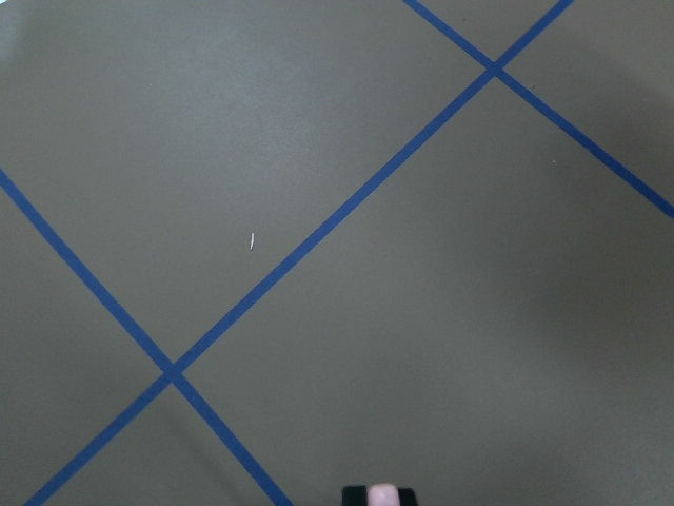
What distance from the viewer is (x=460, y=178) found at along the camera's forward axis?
0.428 meters

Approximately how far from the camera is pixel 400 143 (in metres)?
0.438

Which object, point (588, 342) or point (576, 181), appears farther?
point (576, 181)

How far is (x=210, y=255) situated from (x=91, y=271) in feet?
0.339

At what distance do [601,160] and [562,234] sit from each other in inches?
3.11

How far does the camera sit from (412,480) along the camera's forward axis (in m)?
0.369

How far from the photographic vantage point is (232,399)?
0.389 m

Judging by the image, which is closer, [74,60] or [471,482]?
[471,482]

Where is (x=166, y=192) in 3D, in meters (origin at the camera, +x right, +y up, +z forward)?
(-0.153, 0.053, 0.435)

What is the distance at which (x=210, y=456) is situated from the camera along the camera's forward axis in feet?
1.243

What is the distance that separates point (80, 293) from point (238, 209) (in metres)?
0.151

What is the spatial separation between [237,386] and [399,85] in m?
0.303

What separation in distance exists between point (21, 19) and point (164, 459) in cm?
45.0

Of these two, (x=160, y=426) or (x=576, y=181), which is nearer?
(x=160, y=426)

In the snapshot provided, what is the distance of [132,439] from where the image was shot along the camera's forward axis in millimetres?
384

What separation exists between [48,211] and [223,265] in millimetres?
169

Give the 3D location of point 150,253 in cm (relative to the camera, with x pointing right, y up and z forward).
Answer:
(-16.3, -0.2, 42.1)

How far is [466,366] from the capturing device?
388 millimetres

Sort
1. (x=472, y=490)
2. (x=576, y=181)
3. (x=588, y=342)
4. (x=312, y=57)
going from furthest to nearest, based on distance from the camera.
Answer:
(x=312, y=57), (x=576, y=181), (x=588, y=342), (x=472, y=490)

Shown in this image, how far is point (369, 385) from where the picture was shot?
387 millimetres

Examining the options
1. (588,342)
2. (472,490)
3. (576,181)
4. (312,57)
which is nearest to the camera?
(472,490)

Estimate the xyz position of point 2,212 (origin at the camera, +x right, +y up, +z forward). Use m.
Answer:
(-0.302, 0.035, 0.436)

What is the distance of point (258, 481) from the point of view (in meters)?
0.373
